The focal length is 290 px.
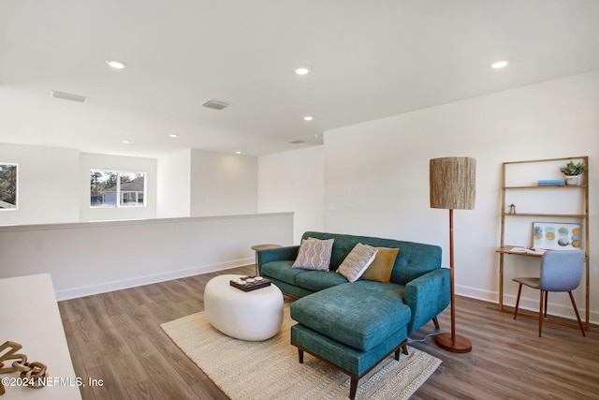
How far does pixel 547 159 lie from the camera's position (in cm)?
320

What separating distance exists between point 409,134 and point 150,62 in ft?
11.4

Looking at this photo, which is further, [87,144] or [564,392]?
[87,144]

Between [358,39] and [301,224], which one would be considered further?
[301,224]

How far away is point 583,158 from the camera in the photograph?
3.02m

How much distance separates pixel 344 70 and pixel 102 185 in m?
8.53

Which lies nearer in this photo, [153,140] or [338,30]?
[338,30]

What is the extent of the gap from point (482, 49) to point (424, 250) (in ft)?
6.29

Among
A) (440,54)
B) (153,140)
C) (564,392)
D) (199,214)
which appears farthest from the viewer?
(199,214)

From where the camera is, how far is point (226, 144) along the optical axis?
22.6 ft

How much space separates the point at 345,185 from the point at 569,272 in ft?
10.4

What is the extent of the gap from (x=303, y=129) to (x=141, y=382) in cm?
443

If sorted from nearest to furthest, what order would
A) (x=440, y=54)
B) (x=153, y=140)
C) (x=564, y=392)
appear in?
(x=564, y=392), (x=440, y=54), (x=153, y=140)

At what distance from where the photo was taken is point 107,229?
13.4 ft

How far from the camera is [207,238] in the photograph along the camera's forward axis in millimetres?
5105

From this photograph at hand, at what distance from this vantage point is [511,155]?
345 centimetres

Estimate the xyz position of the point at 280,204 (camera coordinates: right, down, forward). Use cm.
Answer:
(-54, 13, 803)

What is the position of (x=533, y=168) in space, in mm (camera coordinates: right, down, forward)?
(2707, -369, 3320)

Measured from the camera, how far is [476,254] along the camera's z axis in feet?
12.2

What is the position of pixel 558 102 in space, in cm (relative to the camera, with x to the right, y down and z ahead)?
(285, -107, 316)

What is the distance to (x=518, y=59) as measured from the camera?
271cm

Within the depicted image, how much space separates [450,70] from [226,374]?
346 cm

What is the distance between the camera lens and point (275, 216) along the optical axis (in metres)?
6.23
